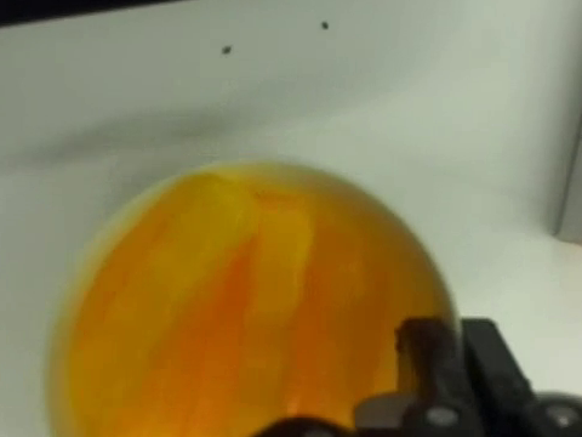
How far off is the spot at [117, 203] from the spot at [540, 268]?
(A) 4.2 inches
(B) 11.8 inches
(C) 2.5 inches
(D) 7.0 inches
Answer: A
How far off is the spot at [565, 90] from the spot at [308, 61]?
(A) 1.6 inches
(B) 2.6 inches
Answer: B
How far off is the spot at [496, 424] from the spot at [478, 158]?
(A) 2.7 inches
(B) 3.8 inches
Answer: B
